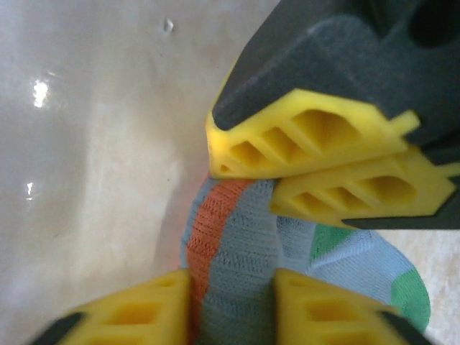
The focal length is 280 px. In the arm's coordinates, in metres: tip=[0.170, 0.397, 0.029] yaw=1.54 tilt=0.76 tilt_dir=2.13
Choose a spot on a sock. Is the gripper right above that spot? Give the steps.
Sock: at (235, 244)
Spot straight below the gripper: (232, 282)
Offset right in the picture ≈ -0.004 m
Offset up in the picture ≈ 0.016 m
Picture right, in the arm's axes = (cos(yaw), sin(yaw)) = (cos(1.54), sin(1.54)) = (0.031, 1.000)
Picture up, in the arm's axes = (-sin(yaw), cos(yaw)) = (-1.000, 0.031)
Move = offset right * picture right + offset up * picture up = -0.004 * (0.031, 1.000) + 0.016 * (-1.000, 0.031) = (-0.016, -0.004) m
Goal = tip + move = (0.170, 0.397) + (-0.016, -0.004) = (0.154, 0.393) m
Length of the move = sqrt((-0.016)^2 + (-0.004)^2) = 0.016 m
Lined up (within 0.02 m)? 0.016 < 0.02, so yes
